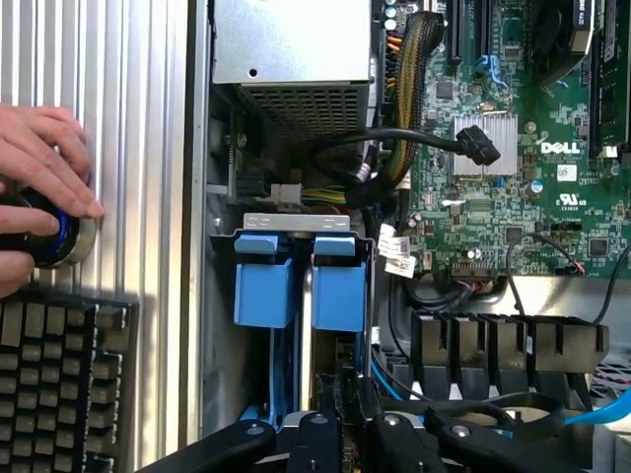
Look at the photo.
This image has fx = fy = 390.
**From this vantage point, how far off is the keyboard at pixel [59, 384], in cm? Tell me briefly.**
Looks like 30.6 cm.

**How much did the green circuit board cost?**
I can't tell its price from the photo.

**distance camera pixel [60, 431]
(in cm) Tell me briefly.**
Looks like 30.3 cm.

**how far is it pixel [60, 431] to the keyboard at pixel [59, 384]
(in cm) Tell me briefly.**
It comes to 3.6 cm.

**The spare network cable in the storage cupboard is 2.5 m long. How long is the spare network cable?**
The spare network cable is 2.5 m long.

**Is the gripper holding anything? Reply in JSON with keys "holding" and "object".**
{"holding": null, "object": "can't tell; the fingertips are over dark parts and cables"}

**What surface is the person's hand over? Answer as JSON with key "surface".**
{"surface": "ridged, silvery metal-looking surface"}

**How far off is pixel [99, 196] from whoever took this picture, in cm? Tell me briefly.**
The depth is 34.1 cm.

